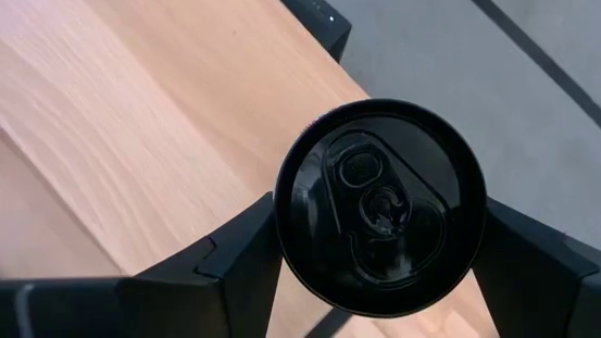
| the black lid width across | 5 cm. |
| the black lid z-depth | 9 cm. |
